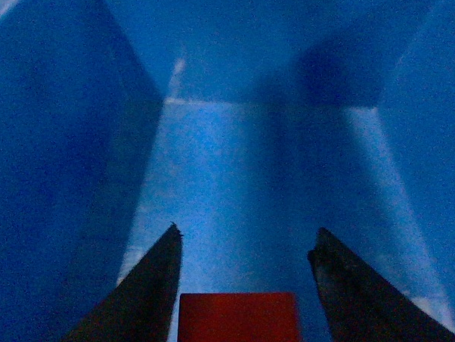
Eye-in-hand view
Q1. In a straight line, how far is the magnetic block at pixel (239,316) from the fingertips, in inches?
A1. 1 inch

